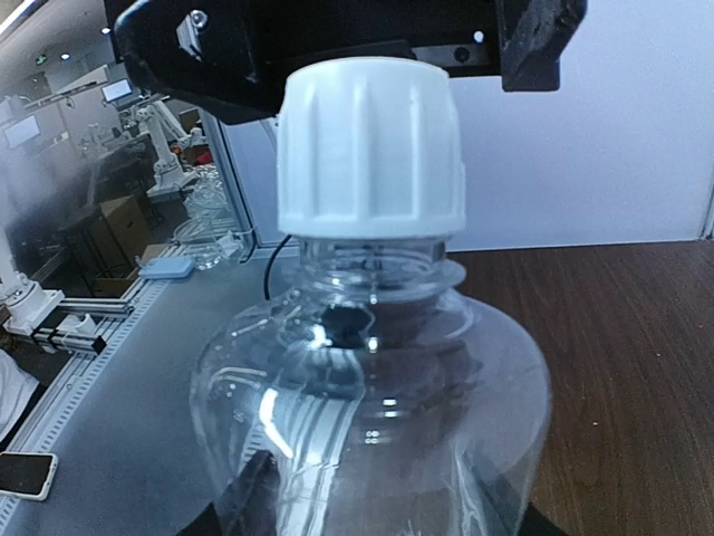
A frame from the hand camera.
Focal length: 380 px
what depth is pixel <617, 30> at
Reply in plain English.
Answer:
The depth at pixel <617, 30> is 43.9 cm.
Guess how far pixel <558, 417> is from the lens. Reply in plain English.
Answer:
The depth at pixel <558, 417> is 36.5 cm.
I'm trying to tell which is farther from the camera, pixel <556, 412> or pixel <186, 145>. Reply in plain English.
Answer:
Between pixel <556, 412> and pixel <186, 145>, the greater distance from the camera belongs to pixel <186, 145>.
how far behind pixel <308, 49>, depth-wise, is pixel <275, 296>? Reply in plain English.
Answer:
With pixel <308, 49> set to zero depth, pixel <275, 296> sits at 52.2 cm.
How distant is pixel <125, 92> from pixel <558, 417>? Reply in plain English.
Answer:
Between pixel <558, 417> and pixel <125, 92>, the distance is 427.6 cm.
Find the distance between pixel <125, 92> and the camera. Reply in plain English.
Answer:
From the lens, pixel <125, 92> is about 308.5 cm away.
